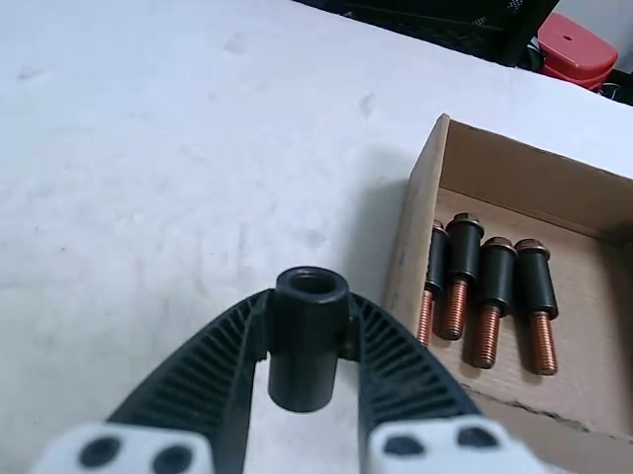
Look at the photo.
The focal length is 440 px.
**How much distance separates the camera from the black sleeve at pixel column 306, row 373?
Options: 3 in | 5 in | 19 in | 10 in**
5 in

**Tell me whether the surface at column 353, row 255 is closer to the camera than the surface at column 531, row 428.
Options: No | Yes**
No

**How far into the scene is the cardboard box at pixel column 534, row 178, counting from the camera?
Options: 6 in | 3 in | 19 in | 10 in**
10 in

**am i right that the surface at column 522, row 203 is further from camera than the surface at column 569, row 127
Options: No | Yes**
No

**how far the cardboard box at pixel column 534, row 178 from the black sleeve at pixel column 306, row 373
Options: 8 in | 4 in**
8 in

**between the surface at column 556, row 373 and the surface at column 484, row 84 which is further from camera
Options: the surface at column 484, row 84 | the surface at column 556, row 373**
the surface at column 484, row 84

